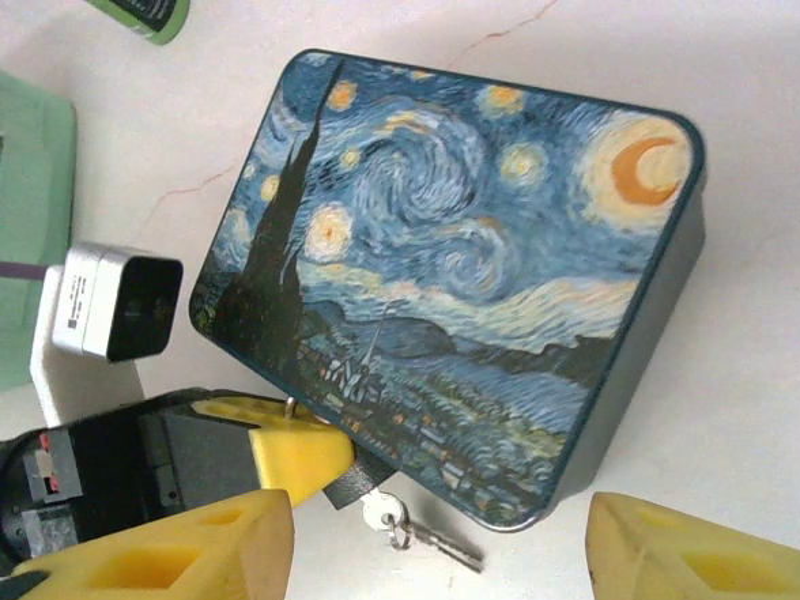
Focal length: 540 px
To back off from the tiny dark padlock, should the gripper slide right or left? Format: JSON -> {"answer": "right"}
Are the jaws located left of the key in this frame? Format: JSON -> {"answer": false}
Quick check: is the blue starry tin located at (463,271) more than 13 centimetres away from the fingertips on the gripper, as the crow flies? Format: JSON -> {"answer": false}
I need the image direction: is the key up or down from the blue starry tin located at (463,271) in this shot? Format: JSON -> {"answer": "down"}
As the frame is displayed, does the tiny dark padlock sit down or up from the blue starry tin located at (463,271)? Format: JSON -> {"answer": "down"}
